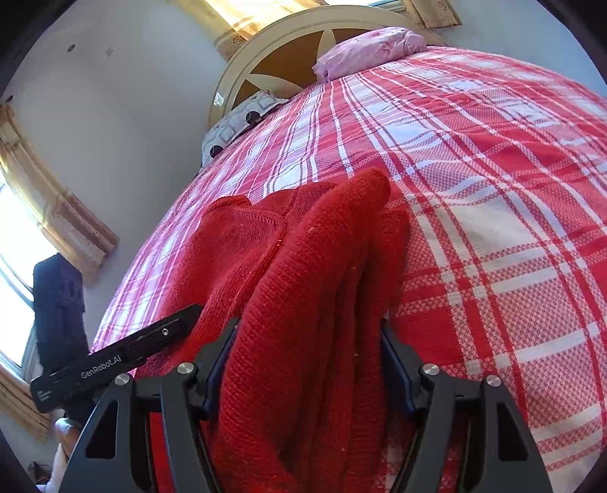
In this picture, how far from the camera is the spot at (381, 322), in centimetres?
10.2 centimetres.
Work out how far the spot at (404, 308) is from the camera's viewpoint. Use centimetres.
10.8 centimetres.
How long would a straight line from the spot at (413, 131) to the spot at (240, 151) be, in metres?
0.658 metres.
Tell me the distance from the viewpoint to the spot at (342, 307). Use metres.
0.098 metres.
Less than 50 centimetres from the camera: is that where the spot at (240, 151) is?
No.
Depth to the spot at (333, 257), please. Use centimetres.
8.7 centimetres.
